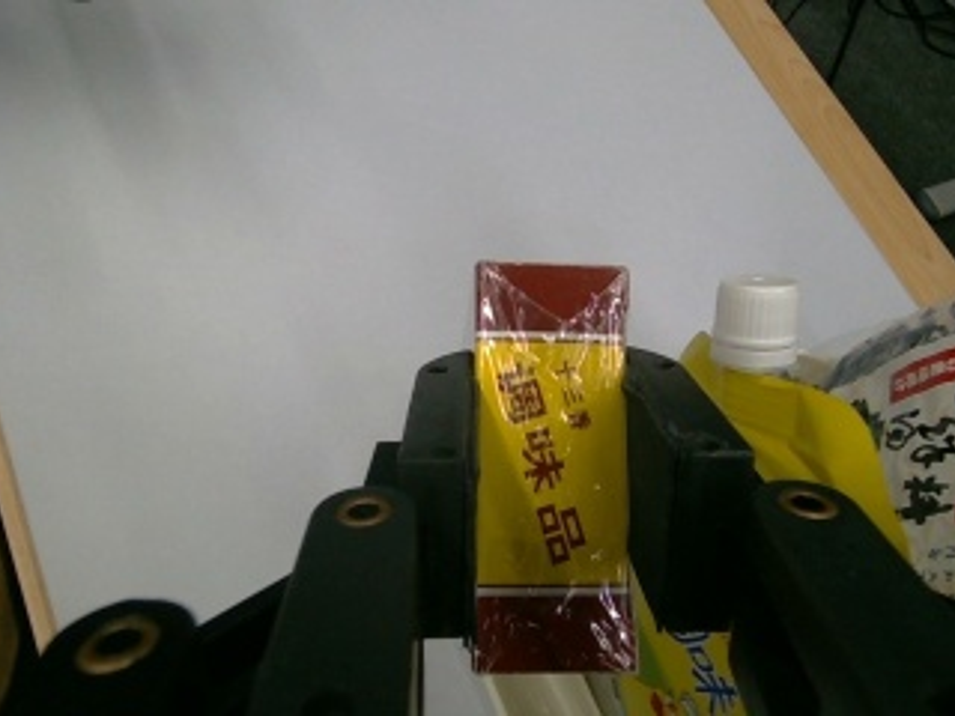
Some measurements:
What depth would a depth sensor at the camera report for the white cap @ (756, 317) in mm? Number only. 156
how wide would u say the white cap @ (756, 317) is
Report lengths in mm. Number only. 19
